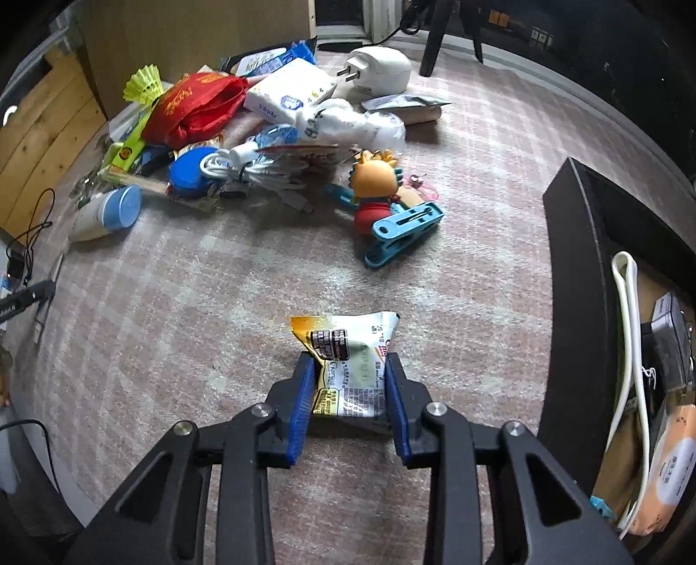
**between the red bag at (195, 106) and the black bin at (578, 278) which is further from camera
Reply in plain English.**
For the red bag at (195, 106) versus the black bin at (578, 278), the deeper object is the red bag.

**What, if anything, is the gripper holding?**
A small printed packet

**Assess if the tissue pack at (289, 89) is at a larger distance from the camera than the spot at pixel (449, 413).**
Yes

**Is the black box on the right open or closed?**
Open

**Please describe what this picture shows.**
A black two-jawed gripper works over a table covered with a checked cloth, with a pile of assorted small items at the back and a black box containing several objects on the right.

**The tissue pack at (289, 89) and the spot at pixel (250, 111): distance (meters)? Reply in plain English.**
The Euclidean distance from the tissue pack at (289, 89) to the spot at pixel (250, 111) measures 0.07 m.

